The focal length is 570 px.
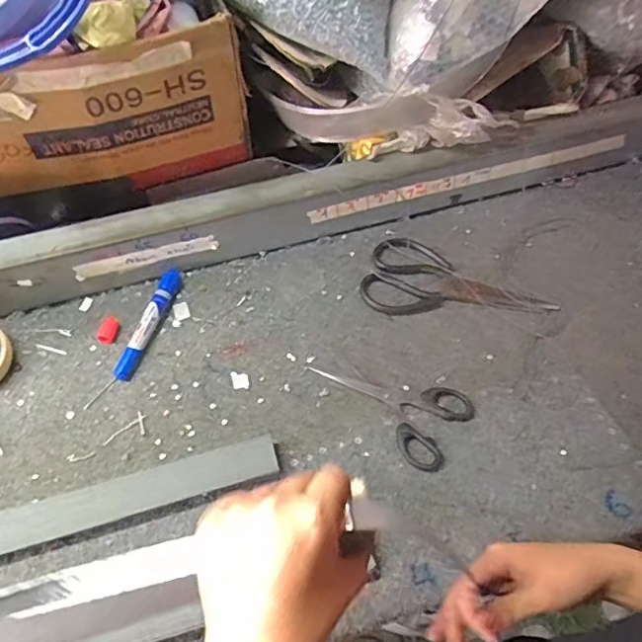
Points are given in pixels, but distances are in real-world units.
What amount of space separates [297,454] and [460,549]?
0.177 meters

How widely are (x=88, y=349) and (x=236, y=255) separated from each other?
7.83 inches

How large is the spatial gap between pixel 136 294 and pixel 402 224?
333 mm

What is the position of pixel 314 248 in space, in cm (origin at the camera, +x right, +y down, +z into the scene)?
(-0.8, -8.9, 69.6)

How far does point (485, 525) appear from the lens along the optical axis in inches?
20.80

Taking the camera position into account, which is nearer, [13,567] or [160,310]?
[13,567]

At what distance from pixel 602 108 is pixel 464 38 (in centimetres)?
25.8

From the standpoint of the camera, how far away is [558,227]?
2.356 feet

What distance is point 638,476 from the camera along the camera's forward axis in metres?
0.552

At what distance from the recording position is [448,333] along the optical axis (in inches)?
25.05

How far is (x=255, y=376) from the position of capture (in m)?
0.609

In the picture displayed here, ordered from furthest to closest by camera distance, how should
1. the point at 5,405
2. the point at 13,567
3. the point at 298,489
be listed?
the point at 5,405 > the point at 13,567 > the point at 298,489

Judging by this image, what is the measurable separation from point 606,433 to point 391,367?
0.227 m

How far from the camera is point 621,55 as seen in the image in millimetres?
701

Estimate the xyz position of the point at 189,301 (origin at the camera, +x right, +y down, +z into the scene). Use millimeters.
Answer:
(-153, -22, 656)

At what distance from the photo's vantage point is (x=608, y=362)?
0.618 meters

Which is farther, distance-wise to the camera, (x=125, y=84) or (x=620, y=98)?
(x=620, y=98)

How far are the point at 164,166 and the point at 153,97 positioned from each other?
0.310 feet

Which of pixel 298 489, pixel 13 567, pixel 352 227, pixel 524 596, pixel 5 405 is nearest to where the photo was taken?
pixel 298 489

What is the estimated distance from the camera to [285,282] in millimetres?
668

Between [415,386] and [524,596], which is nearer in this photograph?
[524,596]

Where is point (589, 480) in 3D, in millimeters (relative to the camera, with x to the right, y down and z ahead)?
(261, 155, 550)

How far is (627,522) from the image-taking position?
0.527 m
